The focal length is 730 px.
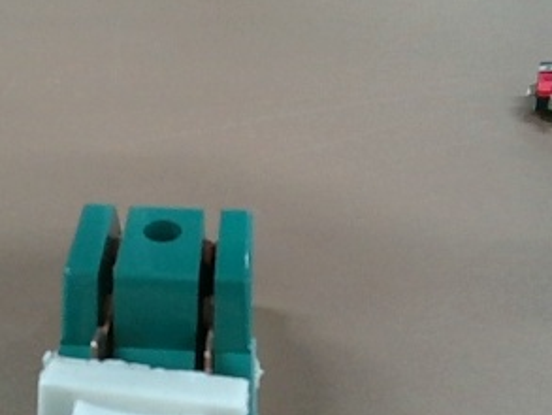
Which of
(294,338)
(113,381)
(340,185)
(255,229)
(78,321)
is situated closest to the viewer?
(113,381)

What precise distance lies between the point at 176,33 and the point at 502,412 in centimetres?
27.6

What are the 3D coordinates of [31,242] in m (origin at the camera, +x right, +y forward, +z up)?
(-0.081, 0.237, -0.011)

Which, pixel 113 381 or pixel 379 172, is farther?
pixel 379 172

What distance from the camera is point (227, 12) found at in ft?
1.397

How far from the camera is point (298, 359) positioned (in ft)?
0.658

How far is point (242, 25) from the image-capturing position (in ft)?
1.346

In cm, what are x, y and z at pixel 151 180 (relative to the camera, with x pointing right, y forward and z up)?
(-4.7, 27.3, 1.0)

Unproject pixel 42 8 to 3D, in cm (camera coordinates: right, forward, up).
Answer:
(-13.2, 41.8, 11.2)

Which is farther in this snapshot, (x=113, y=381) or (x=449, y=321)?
(x=449, y=321)

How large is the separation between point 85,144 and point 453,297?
155mm

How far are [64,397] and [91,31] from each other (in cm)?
30.6

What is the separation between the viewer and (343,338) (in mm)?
209

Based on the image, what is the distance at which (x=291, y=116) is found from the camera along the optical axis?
325 mm

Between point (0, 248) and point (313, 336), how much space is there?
0.349 ft

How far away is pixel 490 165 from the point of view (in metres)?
0.299

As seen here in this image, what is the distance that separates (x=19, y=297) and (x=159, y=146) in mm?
101

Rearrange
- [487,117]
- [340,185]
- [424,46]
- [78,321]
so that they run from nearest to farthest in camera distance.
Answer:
[78,321] → [340,185] → [487,117] → [424,46]

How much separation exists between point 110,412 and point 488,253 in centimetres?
16.3

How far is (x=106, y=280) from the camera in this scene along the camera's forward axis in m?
0.156

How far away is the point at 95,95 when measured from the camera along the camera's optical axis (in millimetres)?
330

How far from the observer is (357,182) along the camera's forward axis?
0.923 feet

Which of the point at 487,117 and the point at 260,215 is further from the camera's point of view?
the point at 487,117
